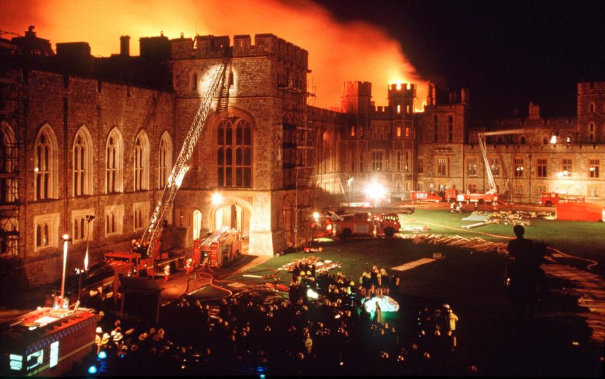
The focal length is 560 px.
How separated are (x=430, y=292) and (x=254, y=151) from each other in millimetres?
13657

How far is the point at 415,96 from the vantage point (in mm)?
63469

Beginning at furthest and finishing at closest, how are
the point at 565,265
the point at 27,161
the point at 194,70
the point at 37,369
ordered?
the point at 194,70
the point at 565,265
the point at 27,161
the point at 37,369

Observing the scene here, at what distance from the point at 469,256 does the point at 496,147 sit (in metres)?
36.9

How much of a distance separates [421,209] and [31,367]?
148 feet

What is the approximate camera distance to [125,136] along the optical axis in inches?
1115

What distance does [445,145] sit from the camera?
214ft

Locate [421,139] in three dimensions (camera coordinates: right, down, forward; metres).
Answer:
(14.12, -5.96, 66.75)

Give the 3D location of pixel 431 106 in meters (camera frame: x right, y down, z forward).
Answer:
(15.07, -9.73, 66.00)

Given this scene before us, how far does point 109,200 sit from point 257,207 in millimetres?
7788

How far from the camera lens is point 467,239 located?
113ft

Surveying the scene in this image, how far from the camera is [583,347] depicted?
49.0 ft

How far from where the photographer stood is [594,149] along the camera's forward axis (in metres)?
57.9

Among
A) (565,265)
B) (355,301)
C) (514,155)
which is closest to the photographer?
(355,301)

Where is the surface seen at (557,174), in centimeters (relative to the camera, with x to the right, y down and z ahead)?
(2705, -154, 5991)

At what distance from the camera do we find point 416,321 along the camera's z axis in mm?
16391

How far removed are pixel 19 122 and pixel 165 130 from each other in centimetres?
1012

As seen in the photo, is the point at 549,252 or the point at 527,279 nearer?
the point at 527,279

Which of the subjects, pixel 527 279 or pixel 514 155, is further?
pixel 514 155

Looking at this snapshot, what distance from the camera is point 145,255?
79.0 feet

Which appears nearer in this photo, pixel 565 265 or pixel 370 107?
pixel 565 265

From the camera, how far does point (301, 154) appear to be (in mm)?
34469

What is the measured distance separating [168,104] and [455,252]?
1769cm
